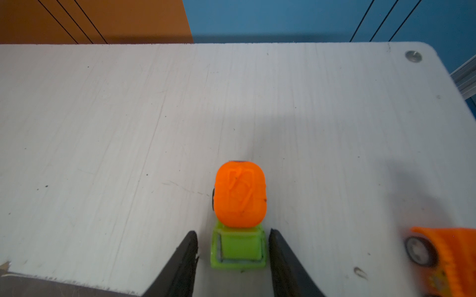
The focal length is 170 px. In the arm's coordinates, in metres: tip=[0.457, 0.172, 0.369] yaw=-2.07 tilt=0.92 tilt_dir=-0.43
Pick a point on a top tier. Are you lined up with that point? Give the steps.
Top tier: at (240, 194)
Going straight down, the gripper lands at: (230, 239)
Offset right in the picture: about 0.007 m
Offset up in the picture: about 0.018 m
Picture right, in the arm's axes = (cos(yaw), sin(yaw)) = (cos(-2.07), sin(-2.07)) = (-0.479, -0.878)
Picture up, in the arm's axes = (-sin(yaw), cos(yaw)) = (0.878, -0.479)
Move = offset right * picture right + offset up * picture up = 0.007 * (-0.479, -0.878) + 0.018 * (0.878, -0.479) = (0.012, -0.015) m
New position = tip + move = (0.457, 0.172) + (0.012, -0.015) = (0.469, 0.157) m
Length of the move = sqrt(0.012^2 + (-0.015)^2) = 0.019 m
Lined up (within 0.02 m)? 0.019 < 0.02, so yes
